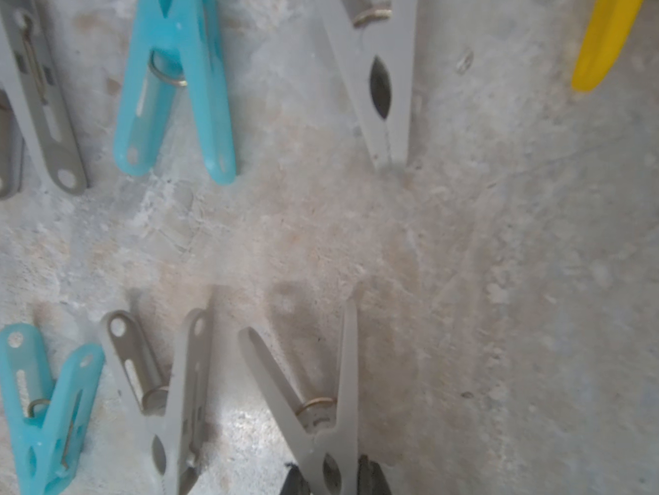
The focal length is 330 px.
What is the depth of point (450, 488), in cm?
9.6
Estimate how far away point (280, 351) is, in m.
0.099
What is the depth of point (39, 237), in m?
0.109
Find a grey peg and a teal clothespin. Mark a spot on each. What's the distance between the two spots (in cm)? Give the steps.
Grey peg: at (322, 454), depth ~ 8.3 cm
Teal clothespin: at (176, 57), depth ~ 8.3 cm
Offset in the image plane ~ 9.9 cm
Depth offset = 8.3 - 8.3 = 0.0 cm
Total distance = sqrt(offset in the image plane**2 + depth offset**2) = sqrt(9.9**2 + 0.0**2) = 9.9 cm
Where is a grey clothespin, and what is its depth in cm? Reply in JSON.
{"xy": [8, 61], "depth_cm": 8.8}
